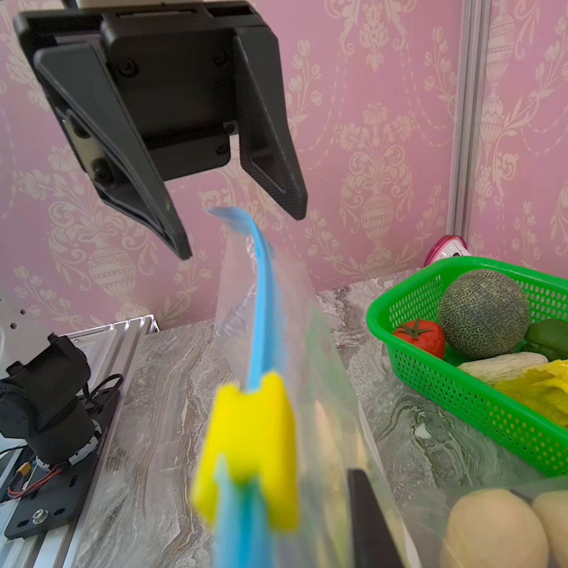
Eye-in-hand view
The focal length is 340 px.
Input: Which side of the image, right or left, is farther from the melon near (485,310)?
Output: left
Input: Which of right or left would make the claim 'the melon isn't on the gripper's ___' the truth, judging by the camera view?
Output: left
